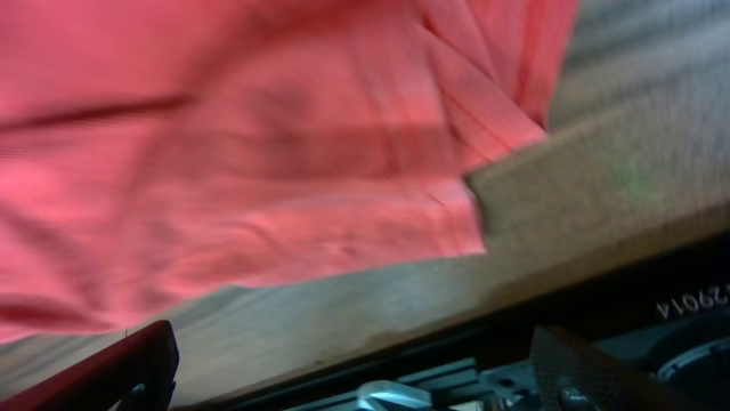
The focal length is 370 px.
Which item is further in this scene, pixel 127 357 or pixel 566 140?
pixel 566 140

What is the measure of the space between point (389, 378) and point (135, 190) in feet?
0.508

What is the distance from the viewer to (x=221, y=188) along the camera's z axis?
0.413 feet

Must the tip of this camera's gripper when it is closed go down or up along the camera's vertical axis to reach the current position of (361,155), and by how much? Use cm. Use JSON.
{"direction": "up", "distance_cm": 5.0}

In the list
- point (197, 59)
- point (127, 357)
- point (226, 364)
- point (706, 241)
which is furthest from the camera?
point (226, 364)

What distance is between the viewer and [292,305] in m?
0.180

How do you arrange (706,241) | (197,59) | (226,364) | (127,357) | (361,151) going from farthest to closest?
(226,364)
(706,241)
(361,151)
(197,59)
(127,357)

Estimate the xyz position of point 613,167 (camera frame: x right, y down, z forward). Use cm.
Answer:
(8.2, -1.2, 11.9)

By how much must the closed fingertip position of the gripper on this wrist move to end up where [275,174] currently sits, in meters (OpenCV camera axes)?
(-0.028, -0.045, 0.026)

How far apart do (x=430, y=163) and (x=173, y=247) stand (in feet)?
0.349

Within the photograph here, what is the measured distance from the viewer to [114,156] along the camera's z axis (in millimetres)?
116

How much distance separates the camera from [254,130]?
0.110 metres

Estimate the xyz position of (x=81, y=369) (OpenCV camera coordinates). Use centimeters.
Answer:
(-5.1, 3.0, 6.6)

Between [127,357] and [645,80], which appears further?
[645,80]

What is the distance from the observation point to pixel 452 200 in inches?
5.07

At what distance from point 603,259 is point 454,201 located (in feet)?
0.254

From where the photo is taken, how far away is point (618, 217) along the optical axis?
0.136m

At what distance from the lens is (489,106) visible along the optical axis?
0.104 m

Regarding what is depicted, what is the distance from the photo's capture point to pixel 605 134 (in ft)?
0.362

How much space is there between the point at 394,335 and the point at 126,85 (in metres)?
0.167

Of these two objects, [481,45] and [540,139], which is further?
[540,139]

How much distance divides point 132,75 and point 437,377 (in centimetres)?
18.8

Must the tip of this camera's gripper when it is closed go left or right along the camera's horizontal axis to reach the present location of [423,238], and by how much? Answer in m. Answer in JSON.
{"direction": "right", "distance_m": 0.024}

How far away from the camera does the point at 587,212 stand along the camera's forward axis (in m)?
0.134

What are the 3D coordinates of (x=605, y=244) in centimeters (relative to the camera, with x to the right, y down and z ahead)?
(9.8, 1.6, 14.7)

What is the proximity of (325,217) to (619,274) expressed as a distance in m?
0.130

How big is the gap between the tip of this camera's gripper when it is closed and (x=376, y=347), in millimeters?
127
